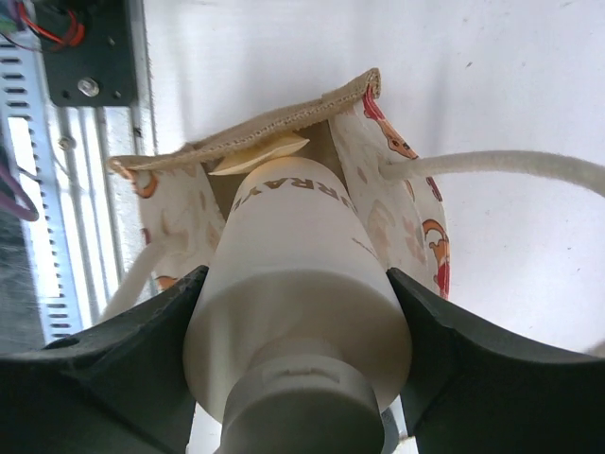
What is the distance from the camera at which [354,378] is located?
0.082 m

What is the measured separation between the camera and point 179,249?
8.50 inches

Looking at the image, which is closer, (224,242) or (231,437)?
(231,437)

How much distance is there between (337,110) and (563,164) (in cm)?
9.7

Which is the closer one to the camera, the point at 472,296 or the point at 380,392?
the point at 380,392

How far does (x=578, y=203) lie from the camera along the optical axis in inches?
13.77

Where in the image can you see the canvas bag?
[274, 118]

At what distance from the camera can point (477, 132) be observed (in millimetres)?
327

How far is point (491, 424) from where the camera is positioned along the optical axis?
0.213ft

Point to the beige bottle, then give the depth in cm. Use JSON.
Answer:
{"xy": [293, 236], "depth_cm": 11.1}

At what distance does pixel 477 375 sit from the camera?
0.066m

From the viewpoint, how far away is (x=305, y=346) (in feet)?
0.295

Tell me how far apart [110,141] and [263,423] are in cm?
31.2

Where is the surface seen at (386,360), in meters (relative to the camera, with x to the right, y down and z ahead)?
(0.023, 0.036, 0.102)

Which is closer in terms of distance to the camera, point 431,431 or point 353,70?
point 431,431

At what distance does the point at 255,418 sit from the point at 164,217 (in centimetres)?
15.4

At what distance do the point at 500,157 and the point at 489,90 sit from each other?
0.686 ft

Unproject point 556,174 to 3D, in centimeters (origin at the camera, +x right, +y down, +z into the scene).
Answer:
(9.3, -2.0, 13.5)

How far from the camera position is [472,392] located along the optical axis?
0.223ft
